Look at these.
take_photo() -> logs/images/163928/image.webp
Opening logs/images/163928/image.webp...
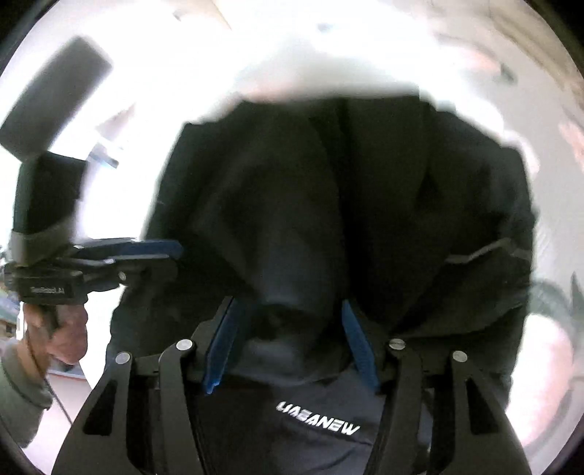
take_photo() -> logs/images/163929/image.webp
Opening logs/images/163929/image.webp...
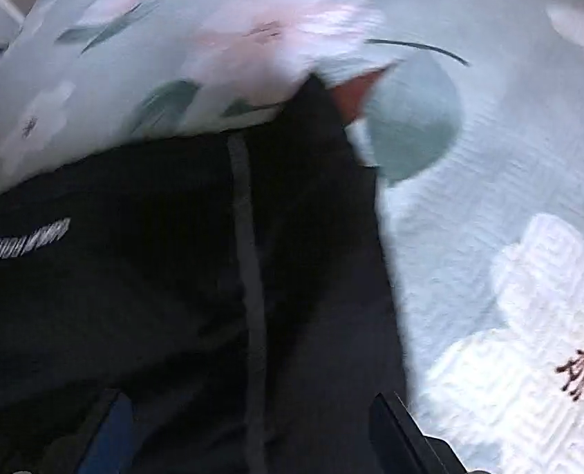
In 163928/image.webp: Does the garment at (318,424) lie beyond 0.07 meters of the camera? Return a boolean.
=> True
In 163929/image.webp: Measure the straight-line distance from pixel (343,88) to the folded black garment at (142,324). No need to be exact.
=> Best guess: 0.24 meters.
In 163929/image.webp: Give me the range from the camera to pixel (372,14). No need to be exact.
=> It's 0.36 meters away.
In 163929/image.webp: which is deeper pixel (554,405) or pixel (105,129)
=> I think pixel (105,129).
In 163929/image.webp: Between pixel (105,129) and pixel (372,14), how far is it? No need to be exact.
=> I'd say 0.29 meters.
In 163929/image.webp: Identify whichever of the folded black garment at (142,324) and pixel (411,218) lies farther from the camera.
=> Pixel (411,218), by depth.
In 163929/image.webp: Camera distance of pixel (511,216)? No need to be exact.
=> Close to 0.25 meters.
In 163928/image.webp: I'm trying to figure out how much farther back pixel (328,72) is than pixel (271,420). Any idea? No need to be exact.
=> Close to 0.18 meters.
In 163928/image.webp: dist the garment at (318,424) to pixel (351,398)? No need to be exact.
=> It's about 0.04 meters.
